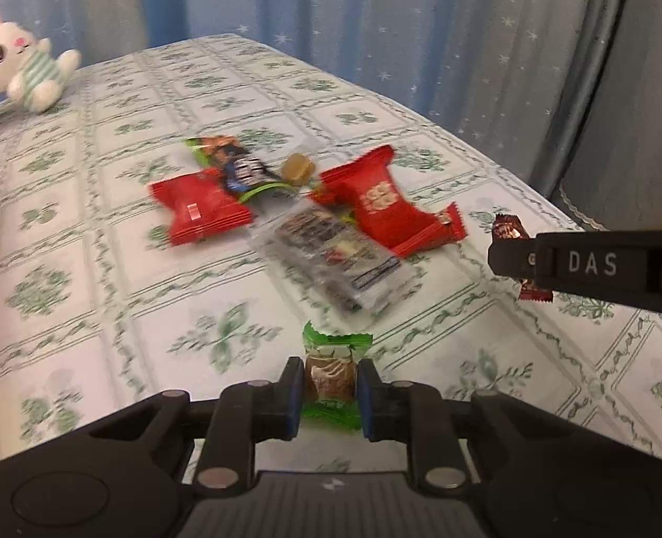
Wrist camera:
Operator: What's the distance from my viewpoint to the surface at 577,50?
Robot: The camera is 81.0 centimeters from the surface at 577,50.
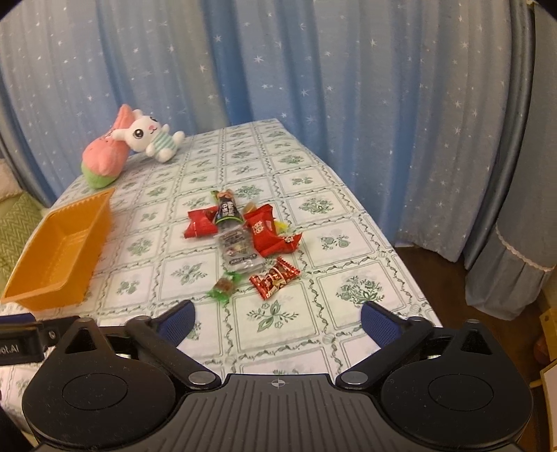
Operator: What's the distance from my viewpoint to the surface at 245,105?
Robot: The camera is 84.9 centimeters from the surface at 245,105.
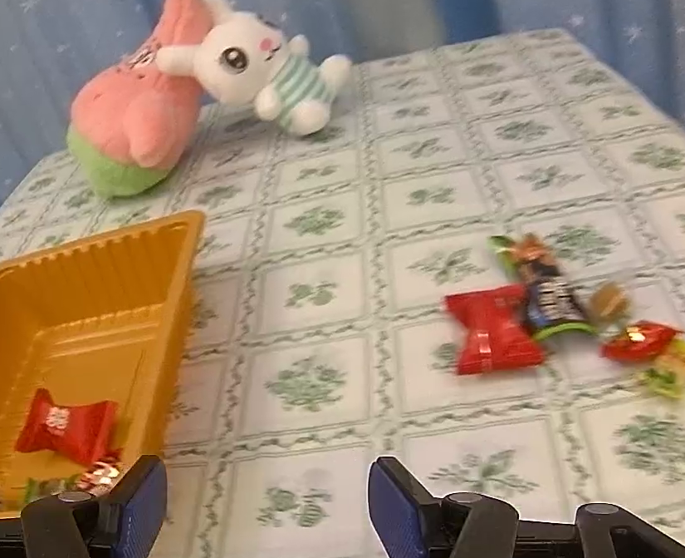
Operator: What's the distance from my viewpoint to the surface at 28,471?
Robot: The camera is 38.5 centimeters from the surface at 28,471.
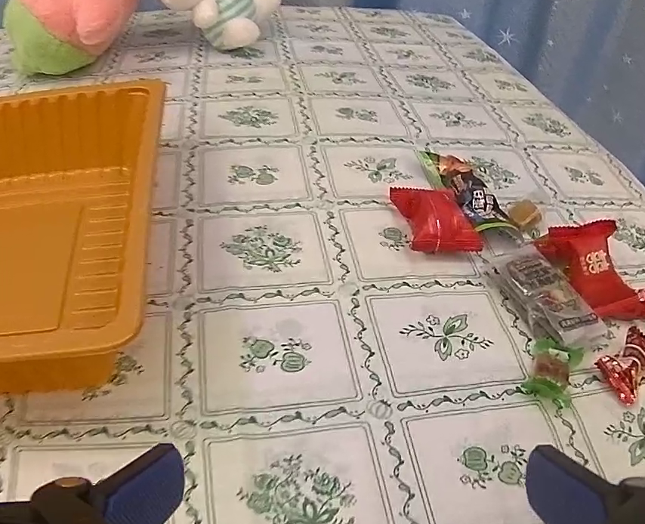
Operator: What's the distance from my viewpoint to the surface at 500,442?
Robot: The camera is 27.6 centimeters from the surface at 500,442.
